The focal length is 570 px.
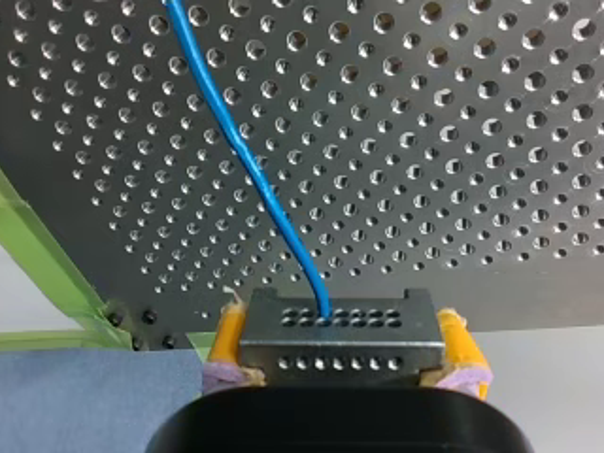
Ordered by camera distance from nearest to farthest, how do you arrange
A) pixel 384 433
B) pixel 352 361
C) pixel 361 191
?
pixel 384 433
pixel 352 361
pixel 361 191

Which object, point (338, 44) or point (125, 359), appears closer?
point (338, 44)

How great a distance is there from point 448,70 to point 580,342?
16.45 inches

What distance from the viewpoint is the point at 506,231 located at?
0.312m

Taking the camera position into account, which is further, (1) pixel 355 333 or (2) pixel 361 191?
(2) pixel 361 191

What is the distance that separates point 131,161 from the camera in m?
0.324

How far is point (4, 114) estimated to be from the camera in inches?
12.48

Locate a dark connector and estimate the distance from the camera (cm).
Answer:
(338, 344), 10.7 cm

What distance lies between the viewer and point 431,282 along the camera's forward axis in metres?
0.349

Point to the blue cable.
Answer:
(240, 150)

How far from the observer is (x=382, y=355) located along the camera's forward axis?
10.7 cm

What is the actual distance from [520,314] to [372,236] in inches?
4.43

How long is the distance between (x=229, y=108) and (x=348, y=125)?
0.060 m

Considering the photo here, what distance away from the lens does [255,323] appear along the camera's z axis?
0.371ft

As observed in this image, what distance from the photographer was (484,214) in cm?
30.6

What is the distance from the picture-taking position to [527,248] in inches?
12.50

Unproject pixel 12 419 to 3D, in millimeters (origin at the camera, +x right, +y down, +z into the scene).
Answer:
(-307, 206, 619)

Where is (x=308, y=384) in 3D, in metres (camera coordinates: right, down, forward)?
(0.001, 0.031, 0.112)

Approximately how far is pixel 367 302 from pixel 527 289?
0.840 ft
